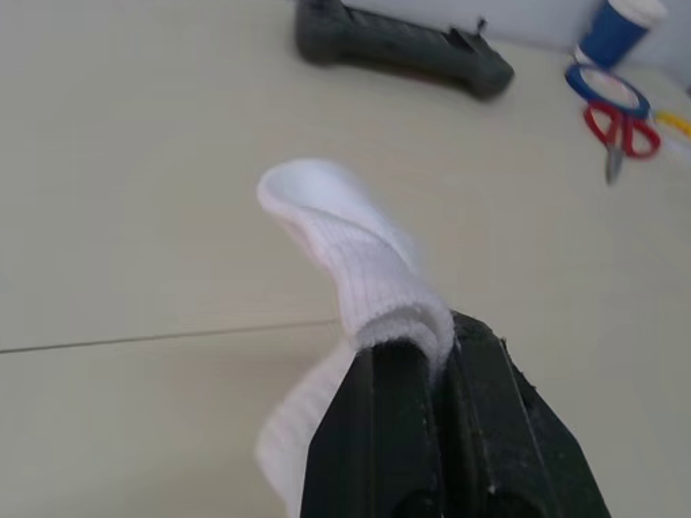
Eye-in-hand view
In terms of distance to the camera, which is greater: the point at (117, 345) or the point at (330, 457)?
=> point at (117, 345)
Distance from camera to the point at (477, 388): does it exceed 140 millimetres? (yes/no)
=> No
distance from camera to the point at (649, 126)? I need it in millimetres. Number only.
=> 599
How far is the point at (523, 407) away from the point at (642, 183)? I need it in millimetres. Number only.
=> 538
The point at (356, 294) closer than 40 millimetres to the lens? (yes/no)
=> No
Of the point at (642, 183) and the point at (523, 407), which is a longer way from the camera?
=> point at (642, 183)
